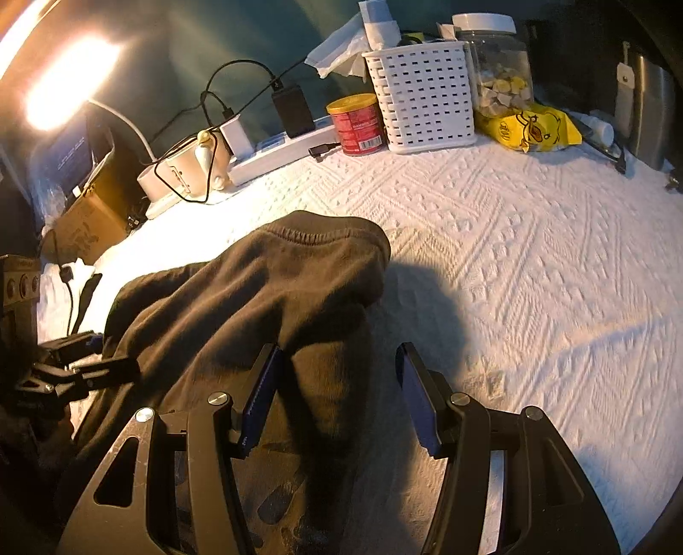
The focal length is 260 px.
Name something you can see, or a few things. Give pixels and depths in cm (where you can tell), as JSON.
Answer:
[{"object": "yellow snack bag", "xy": [529, 128], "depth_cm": 18.4}, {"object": "cardboard box", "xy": [86, 222]}, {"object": "clear jar", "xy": [500, 68]}, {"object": "garment", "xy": [265, 290], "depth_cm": 15.1}]

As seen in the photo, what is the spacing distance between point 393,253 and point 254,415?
0.138 metres

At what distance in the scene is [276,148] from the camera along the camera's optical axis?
1.037ft

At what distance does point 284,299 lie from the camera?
5.40 inches

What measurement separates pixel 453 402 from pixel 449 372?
5.2 cm

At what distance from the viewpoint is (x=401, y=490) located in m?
0.090

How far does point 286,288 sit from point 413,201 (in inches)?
5.19

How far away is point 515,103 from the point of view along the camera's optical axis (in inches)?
7.33

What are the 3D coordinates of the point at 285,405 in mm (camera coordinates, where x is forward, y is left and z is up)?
(111, 25, -59)

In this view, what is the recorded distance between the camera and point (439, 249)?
170 millimetres

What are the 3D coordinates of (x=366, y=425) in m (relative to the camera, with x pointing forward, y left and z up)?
(0.116, -0.013, -0.073)

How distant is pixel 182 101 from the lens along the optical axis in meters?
0.303

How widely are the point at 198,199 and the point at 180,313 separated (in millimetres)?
258

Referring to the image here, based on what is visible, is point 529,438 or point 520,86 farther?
point 520,86

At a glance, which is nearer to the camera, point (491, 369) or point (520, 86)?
point (491, 369)

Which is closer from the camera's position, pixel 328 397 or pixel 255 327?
pixel 328 397

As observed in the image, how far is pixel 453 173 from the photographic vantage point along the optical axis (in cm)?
22.0

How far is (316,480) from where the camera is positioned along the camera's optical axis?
9.2 cm
